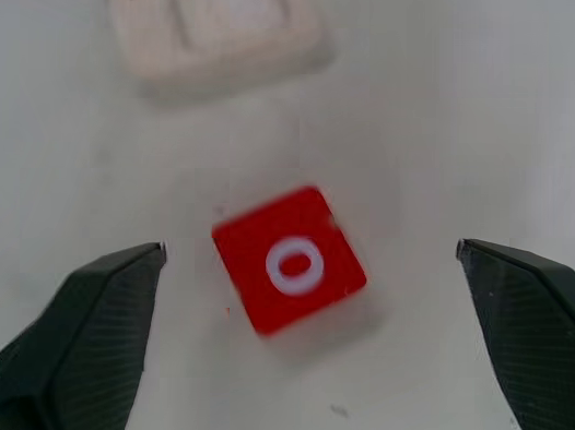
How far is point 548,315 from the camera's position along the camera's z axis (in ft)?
0.224

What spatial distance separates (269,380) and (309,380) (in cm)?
1.2

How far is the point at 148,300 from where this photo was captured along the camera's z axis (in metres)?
0.095

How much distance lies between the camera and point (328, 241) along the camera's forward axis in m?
0.118

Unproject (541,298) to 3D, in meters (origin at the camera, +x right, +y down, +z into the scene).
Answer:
(0.042, 0.014, 0.070)

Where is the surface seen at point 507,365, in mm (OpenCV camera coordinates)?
(43, 29, 82)

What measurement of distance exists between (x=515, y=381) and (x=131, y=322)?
0.073 m

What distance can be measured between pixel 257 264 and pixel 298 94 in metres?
0.068

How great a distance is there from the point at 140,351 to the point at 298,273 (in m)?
0.045

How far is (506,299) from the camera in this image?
3.21 inches

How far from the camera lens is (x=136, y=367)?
3.33 inches

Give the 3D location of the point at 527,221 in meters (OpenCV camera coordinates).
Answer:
(0.079, 0.002, 0.140)

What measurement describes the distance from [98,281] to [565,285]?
7.8cm

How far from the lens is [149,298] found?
95 mm

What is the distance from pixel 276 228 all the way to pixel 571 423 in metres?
0.078

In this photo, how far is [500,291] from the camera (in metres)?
0.084

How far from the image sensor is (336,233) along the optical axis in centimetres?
11.9

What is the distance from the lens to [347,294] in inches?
4.52
